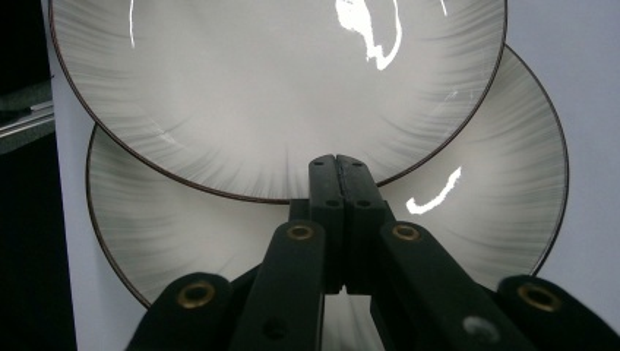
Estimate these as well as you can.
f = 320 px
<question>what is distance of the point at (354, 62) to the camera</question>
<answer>~16.9 centimeters</answer>
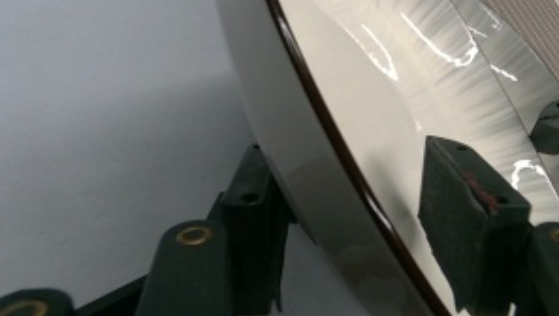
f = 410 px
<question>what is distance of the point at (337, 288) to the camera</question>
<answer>~14.9 centimeters</answer>
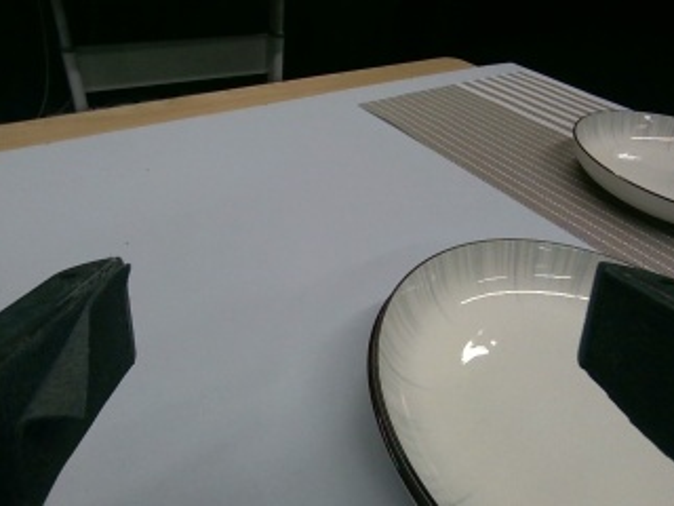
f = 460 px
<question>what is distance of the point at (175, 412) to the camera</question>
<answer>~19.3 centimeters</answer>
